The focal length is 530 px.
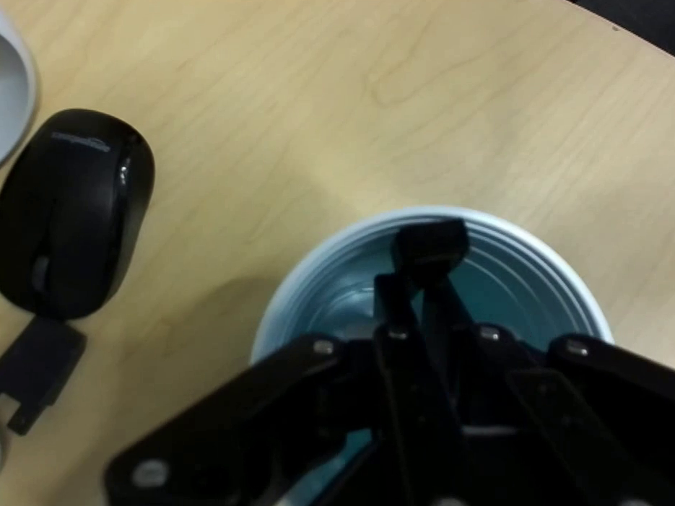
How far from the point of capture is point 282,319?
0.469 ft

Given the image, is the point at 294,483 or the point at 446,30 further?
the point at 446,30

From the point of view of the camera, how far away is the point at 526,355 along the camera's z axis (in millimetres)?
121

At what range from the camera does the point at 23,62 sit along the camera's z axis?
22.2 cm

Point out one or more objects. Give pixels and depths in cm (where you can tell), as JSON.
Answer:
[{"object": "white ring controller", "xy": [11, 99]}, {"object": "black marker", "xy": [429, 249], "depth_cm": 14.1}, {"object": "black mouse", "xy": [73, 214], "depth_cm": 22.4}]

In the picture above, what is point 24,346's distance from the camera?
0.237 m

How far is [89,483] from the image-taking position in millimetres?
239

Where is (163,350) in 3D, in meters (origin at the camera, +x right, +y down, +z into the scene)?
(-0.083, 0.046, 0.249)

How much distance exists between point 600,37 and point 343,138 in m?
0.145

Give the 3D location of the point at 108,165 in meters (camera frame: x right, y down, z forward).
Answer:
(-0.099, -0.038, 0.226)

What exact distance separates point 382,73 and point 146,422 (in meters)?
0.207

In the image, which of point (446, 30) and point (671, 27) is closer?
point (446, 30)

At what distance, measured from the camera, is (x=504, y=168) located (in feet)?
0.891

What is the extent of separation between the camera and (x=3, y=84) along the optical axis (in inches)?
9.48

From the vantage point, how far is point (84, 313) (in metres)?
0.237

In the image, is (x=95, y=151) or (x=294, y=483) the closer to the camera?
(x=294, y=483)

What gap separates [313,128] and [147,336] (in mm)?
131
